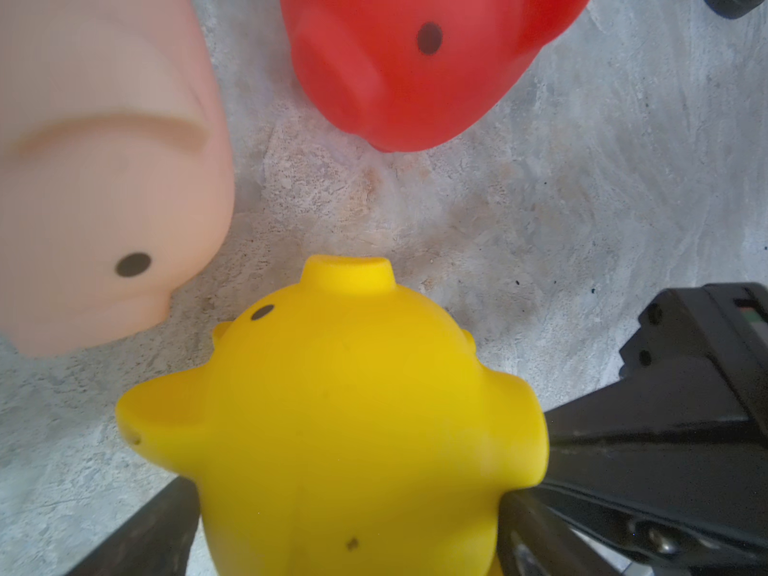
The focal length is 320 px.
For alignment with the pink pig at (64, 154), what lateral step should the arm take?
5.1 centimetres left
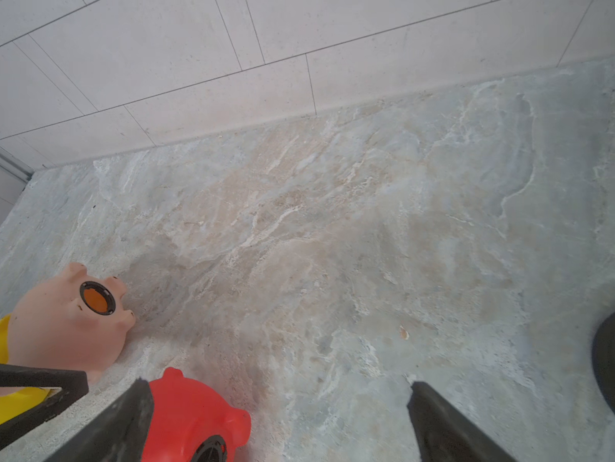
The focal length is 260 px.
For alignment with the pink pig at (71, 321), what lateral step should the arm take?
20.9 centimetres left
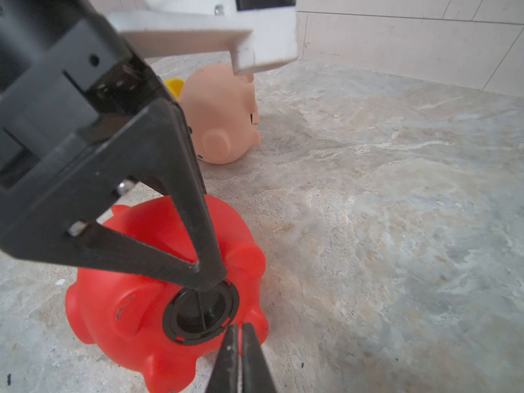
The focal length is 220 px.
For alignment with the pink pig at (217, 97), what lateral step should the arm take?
2.6 centimetres left
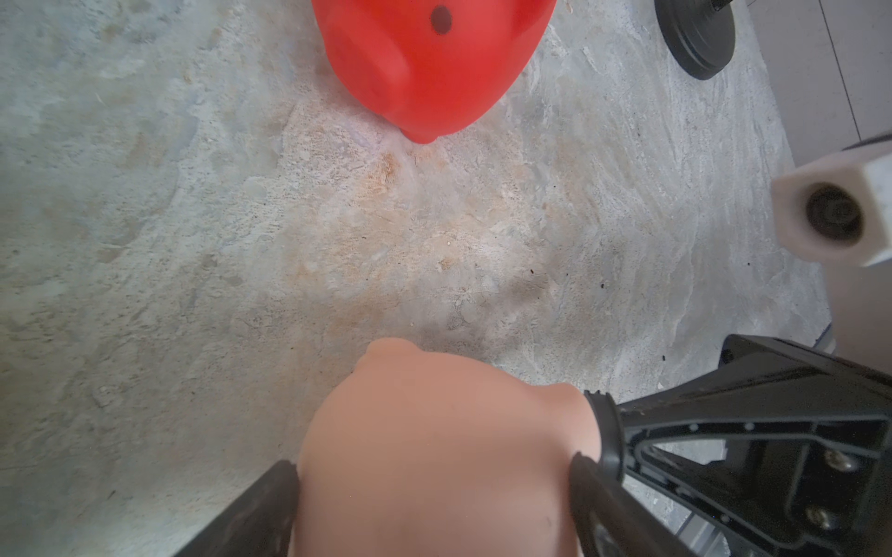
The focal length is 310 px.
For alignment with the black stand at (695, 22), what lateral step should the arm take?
25.9 centimetres right
